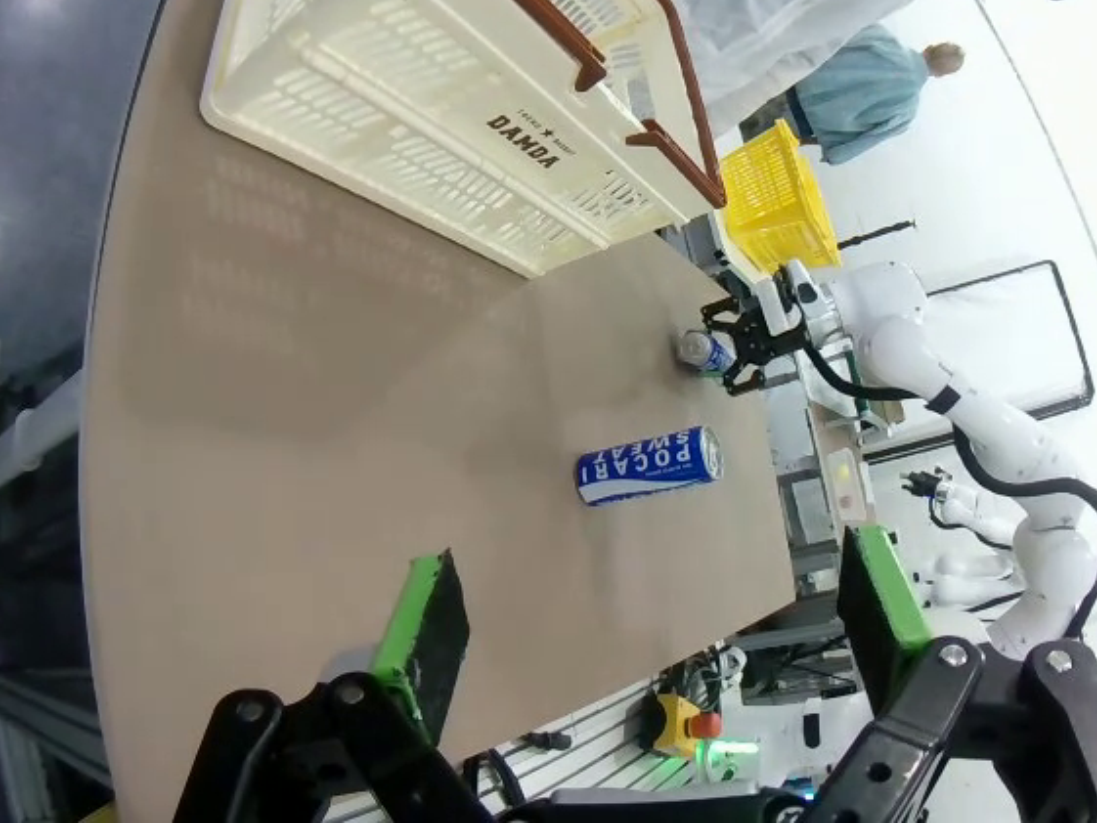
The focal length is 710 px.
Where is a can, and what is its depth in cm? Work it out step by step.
Location: (681, 460)
Endpoints: (578, 481), (719, 450)
Span in pixels = sqrt((719 - 578)^2 + (481 - 450)^2) = 144 px
Real span: about 13.6 cm
Depth = focal length * real span / span in pixels = 710 * 13.6 / 144 = 67.1 cm
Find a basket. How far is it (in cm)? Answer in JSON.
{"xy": [460, 51], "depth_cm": 36.5}
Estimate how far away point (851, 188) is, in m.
3.82
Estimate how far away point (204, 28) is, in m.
0.38
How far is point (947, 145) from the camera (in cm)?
351.5
